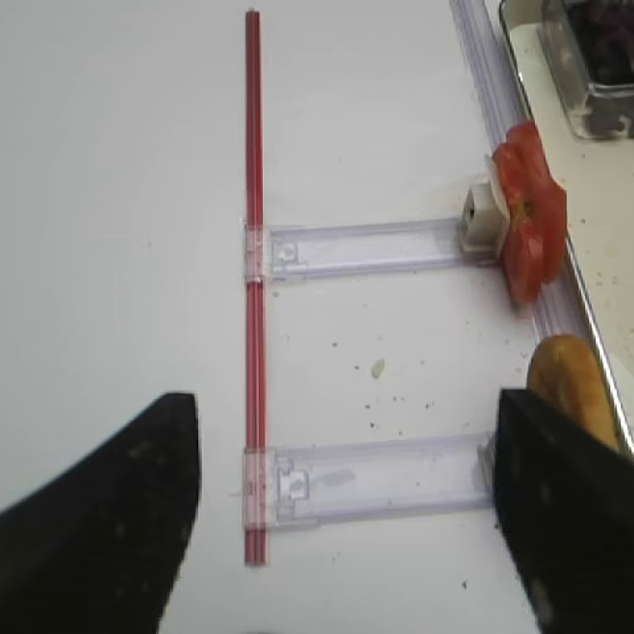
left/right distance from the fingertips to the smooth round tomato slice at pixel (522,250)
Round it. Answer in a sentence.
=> Lining my fingers up with the smooth round tomato slice at pixel (522,250) takes a sideways move of 0.10 meters right.
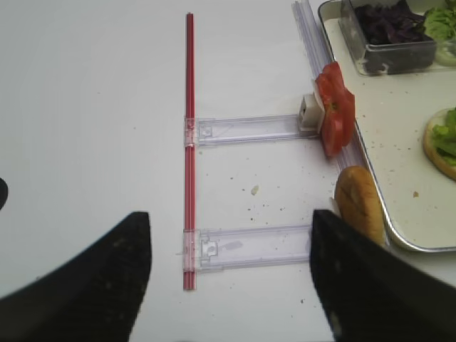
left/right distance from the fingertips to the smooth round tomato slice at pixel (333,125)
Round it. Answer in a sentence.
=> Lining my fingers up with the smooth round tomato slice at pixel (333,125) takes a sideways move of 0.11 meters right.
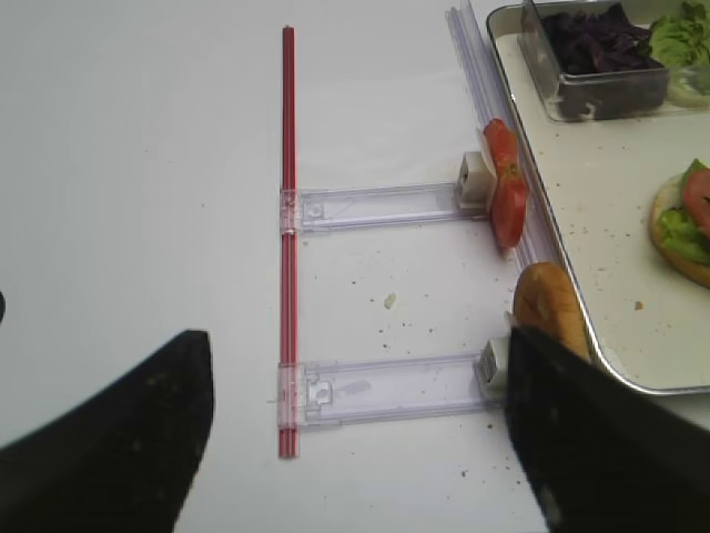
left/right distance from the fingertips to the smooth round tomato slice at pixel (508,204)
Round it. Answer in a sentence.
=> Lining my fingers up with the smooth round tomato slice at pixel (508,204) takes a sideways move of 0.10 meters right.
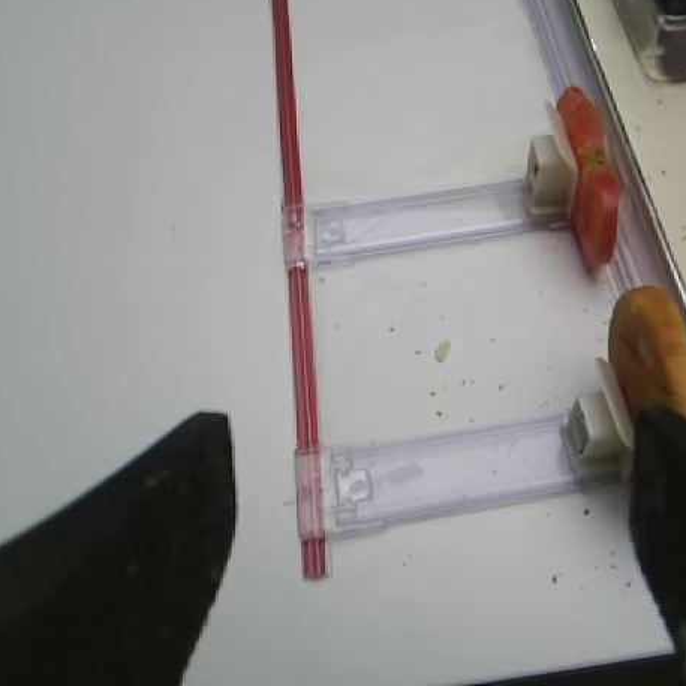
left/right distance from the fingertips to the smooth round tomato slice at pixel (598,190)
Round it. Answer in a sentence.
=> Lining my fingers up with the smooth round tomato slice at pixel (598,190) takes a sideways move of 0.08 meters right.
